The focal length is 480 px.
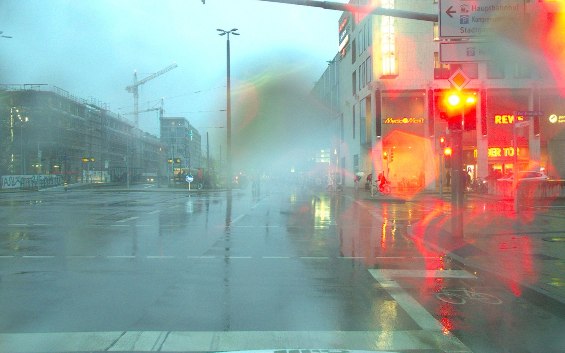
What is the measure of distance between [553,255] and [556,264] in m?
0.92

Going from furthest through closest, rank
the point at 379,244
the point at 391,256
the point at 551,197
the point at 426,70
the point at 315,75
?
the point at 315,75 > the point at 379,244 > the point at 551,197 > the point at 426,70 > the point at 391,256

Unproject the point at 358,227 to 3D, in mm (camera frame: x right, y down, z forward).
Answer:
(8590, 6152, 56846)

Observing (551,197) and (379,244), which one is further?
(379,244)

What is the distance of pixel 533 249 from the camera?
9.33 metres

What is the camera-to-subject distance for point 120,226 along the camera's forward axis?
512 inches

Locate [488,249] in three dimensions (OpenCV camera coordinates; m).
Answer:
(3.97, 1.43, 9.35)

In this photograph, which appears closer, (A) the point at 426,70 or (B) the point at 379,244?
(A) the point at 426,70

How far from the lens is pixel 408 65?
455 inches

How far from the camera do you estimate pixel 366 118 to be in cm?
4922

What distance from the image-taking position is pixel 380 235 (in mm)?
45776

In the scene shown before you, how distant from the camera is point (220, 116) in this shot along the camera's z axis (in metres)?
40.2

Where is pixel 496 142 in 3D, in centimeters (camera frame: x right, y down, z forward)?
(2182, -310, 4959)

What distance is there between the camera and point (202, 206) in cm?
4001

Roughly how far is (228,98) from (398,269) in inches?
1590

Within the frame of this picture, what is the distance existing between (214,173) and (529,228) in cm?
3097

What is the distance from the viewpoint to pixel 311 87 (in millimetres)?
56925

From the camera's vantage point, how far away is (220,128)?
132 feet

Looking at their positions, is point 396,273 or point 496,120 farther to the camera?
point 496,120

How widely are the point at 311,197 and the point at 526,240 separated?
51876mm

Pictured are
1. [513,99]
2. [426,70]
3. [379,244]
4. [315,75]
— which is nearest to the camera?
[426,70]

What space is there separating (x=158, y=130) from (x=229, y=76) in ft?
33.8

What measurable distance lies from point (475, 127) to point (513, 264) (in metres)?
44.6
